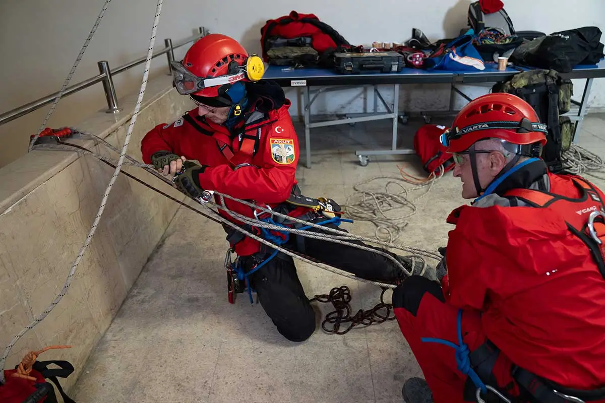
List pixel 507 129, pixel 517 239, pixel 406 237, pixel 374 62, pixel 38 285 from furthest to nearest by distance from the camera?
pixel 374 62 > pixel 406 237 > pixel 38 285 > pixel 507 129 > pixel 517 239

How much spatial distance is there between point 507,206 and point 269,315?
50.4 inches

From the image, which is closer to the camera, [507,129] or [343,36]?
[507,129]

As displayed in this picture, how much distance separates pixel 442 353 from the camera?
58.5 inches

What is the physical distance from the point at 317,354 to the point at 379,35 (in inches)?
160

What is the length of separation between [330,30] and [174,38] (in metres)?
1.87

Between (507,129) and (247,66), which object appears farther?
(247,66)

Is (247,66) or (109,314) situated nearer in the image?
(247,66)

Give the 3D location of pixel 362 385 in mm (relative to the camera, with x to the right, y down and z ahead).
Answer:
(263, 811, 1871)

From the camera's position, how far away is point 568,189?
1.29 m

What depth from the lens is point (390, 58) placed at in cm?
372

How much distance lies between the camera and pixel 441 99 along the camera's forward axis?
532 centimetres

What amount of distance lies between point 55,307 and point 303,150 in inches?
121

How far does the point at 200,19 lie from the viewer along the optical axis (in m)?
4.93

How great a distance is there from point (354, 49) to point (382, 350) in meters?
3.20

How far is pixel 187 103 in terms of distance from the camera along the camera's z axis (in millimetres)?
3859

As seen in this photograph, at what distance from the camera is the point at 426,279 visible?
1.69 meters

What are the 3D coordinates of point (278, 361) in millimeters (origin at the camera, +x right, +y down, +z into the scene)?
(-116, 758, 2014)

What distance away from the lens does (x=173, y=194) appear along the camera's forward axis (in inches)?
131

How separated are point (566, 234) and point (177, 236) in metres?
2.54

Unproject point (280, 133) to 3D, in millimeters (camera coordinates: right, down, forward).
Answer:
(-103, -312, 1944)

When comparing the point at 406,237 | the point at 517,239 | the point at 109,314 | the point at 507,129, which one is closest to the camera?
the point at 517,239

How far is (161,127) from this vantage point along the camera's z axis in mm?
2213
